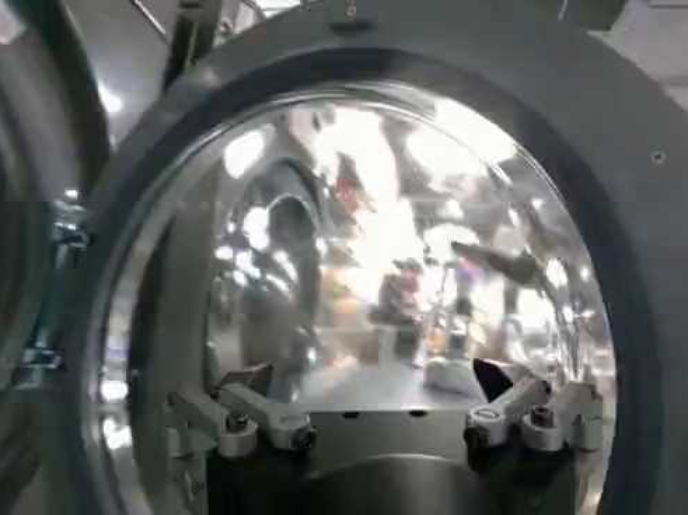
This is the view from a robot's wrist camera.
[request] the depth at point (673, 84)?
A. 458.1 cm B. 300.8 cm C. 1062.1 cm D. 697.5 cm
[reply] A
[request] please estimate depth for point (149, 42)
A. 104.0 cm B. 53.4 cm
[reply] B
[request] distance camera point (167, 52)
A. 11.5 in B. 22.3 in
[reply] B
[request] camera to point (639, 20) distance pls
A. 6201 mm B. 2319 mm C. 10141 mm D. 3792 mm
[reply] D
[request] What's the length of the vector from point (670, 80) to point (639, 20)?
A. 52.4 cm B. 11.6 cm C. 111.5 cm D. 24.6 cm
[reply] C
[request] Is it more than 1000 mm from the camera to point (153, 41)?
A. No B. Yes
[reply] A
